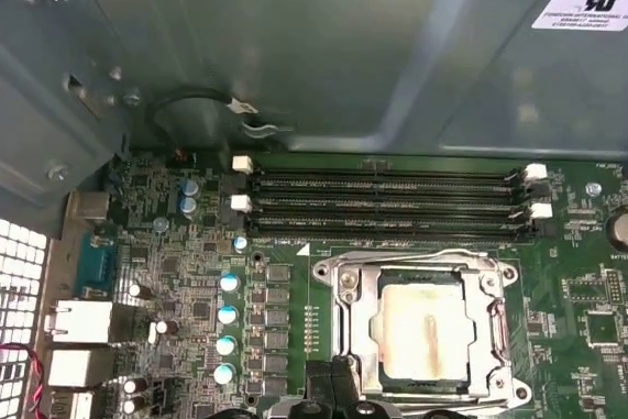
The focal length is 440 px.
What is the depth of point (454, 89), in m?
0.175
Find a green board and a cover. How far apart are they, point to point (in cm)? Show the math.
Green board: pixel (285, 304), depth ~ 20.8 cm
Cover: pixel (355, 319), depth ~ 20.5 cm
Gap in the image plane ~ 3.4 cm
Depth gap = 20.8 - 20.5 = 0.3 cm
Total distance = sqrt(gap in the image plane**2 + depth gap**2) = sqrt(3.4**2 + 0.3**2) = 3.4 cm
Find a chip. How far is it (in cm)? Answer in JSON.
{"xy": [426, 327], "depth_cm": 20.3}
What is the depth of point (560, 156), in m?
0.234
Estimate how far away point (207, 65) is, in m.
0.165
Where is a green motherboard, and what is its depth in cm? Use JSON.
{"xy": [603, 315], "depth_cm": 21.5}
